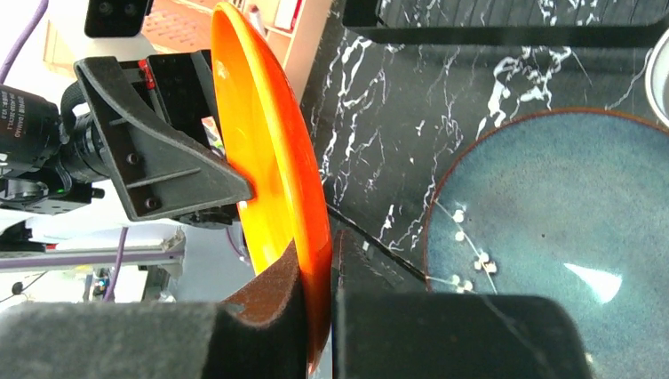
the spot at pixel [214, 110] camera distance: 29.1 cm
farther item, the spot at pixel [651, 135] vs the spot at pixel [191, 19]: the spot at pixel [191, 19]
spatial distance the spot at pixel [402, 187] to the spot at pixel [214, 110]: 20.9 cm
